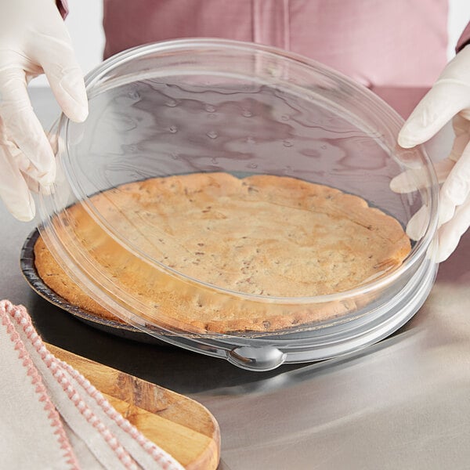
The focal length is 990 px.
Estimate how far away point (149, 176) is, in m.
0.664
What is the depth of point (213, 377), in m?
0.569
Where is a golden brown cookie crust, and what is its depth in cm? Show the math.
Pixel: (232, 248)
Edges: (34, 251), (407, 248)
Apparent size = √((407 − 34)² + (251 − 248)²) = 373 px
True size ≈ 23.3 cm
Depth = focal length × true size / apparent size = 990 × 23.3 / 373 = 61.8 cm
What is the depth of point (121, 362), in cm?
57.4
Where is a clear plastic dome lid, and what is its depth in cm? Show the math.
Pixel: (239, 202)
Edges: (60, 142), (433, 268)
Apparent size = √((433 − 60)² + (268 − 142)²) = 394 px
True size ≈ 25.7 cm
Depth = focal length × true size / apparent size = 990 × 25.7 / 394 = 64.6 cm
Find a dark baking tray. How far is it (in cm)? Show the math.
Pixel: (71, 308)
Edges: (19, 259), (171, 345)
Apparent size = √((171 − 19)² + (345 − 259)²) = 175 px
True size ≈ 10.4 cm
Depth = focal length × true size / apparent size = 990 × 10.4 / 175 = 58.8 cm
